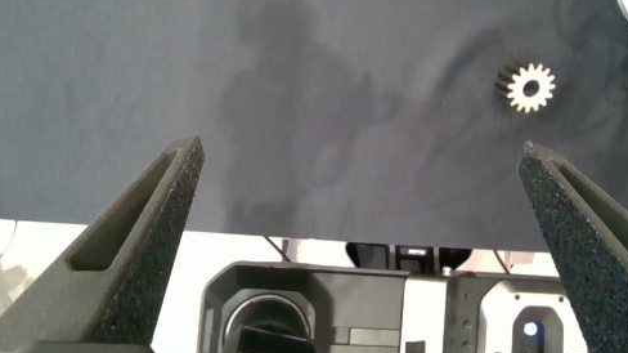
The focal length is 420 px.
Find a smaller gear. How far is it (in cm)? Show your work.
Pixel: (525, 85)
Edge pixels: (524, 66), (527, 112)
Span in the image = √((527 - 524)² + (112 - 66)²) = 46 px
Physical span ≈ 4.0 cm
Depth = focal length × physical span / span in the image = 420 × 4.0 / 46 = 36.5 cm
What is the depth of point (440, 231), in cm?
42.8
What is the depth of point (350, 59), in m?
0.359
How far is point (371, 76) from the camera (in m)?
0.366
